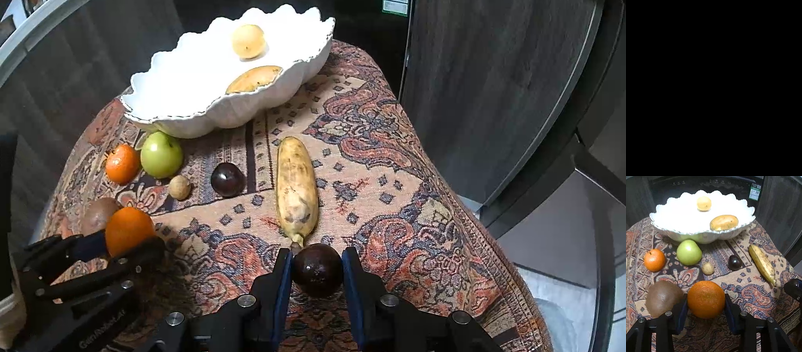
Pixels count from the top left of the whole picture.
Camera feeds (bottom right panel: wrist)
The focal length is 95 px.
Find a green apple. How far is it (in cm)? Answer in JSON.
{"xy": [688, 252], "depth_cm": 15.8}
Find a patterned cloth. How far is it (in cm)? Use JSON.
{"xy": [753, 299], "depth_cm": 15.0}
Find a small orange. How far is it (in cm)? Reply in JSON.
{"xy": [654, 260], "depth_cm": 16.2}
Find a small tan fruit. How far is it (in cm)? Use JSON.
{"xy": [708, 268], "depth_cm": 16.5}
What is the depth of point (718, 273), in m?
0.178
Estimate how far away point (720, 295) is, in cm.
9.8
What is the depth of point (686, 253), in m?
0.158
